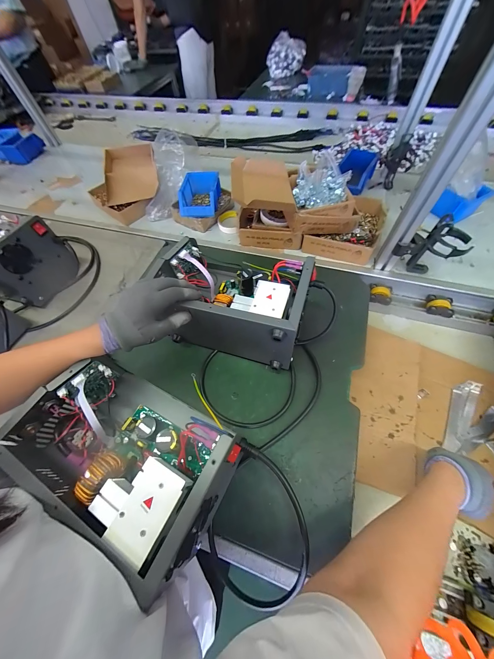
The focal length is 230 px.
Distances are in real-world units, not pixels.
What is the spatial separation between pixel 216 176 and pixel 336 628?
0.914 meters

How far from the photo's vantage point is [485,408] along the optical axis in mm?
485

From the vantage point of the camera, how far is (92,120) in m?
1.444

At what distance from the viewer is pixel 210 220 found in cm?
71.9

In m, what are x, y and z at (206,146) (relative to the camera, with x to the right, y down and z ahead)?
(-0.211, -0.961, 1.199)

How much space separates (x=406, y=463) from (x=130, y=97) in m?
2.164

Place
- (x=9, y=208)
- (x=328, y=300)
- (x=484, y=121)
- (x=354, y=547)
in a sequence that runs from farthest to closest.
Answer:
(x=9, y=208) > (x=328, y=300) > (x=484, y=121) > (x=354, y=547)

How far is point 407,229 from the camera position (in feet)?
1.645

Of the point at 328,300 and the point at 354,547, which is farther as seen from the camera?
the point at 328,300

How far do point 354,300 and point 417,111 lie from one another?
24.44 inches

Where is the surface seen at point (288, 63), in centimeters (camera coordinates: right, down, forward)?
(26.0, -168.4, 144.5)

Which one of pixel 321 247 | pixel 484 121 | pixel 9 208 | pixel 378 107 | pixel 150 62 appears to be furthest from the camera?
pixel 150 62

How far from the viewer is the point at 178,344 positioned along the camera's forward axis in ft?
1.691

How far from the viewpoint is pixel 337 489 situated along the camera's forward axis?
1.219ft

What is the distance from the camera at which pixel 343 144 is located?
1.124 meters

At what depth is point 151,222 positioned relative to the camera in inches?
30.60

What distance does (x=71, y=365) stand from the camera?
0.339 m

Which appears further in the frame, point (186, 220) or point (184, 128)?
point (184, 128)

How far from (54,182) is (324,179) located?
41.54 inches

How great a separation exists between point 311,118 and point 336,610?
1704 millimetres

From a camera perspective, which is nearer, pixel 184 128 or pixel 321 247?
pixel 321 247

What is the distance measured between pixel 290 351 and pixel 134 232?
68.0 centimetres

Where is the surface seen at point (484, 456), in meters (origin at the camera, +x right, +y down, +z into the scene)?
(0.465, 0.247, 0.446)
